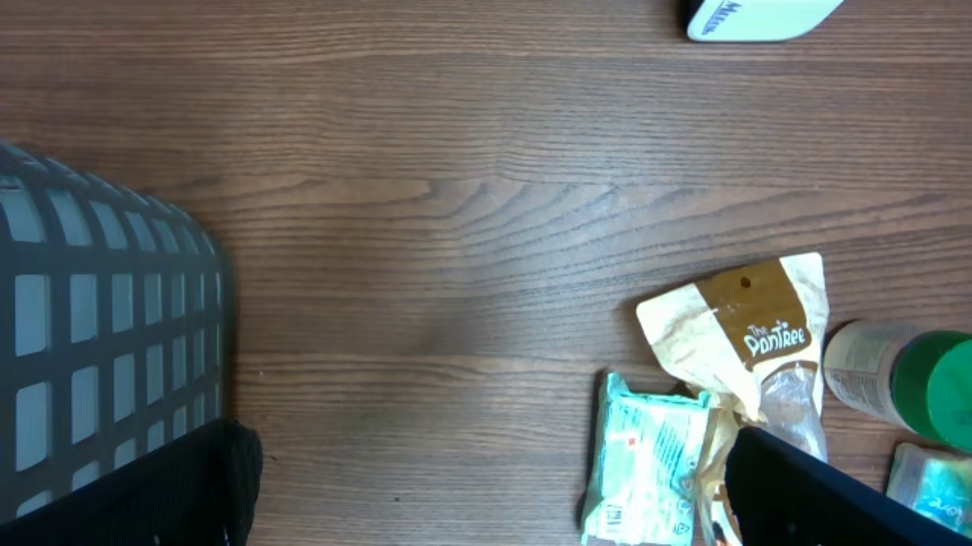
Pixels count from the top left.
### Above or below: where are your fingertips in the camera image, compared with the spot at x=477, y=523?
above

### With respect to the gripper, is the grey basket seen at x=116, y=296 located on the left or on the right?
left

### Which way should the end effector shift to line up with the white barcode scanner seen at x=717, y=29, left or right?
right

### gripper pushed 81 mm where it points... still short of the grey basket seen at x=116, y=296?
yes

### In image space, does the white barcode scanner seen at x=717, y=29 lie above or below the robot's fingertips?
above

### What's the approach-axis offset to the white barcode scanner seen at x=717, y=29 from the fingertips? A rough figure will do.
approximately 30 cm

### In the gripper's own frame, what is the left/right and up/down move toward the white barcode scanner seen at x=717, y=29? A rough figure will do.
15 cm to the right / 8 cm up

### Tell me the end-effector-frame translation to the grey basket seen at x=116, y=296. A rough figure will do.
15 cm to the left / 2 cm down / 10 cm forward

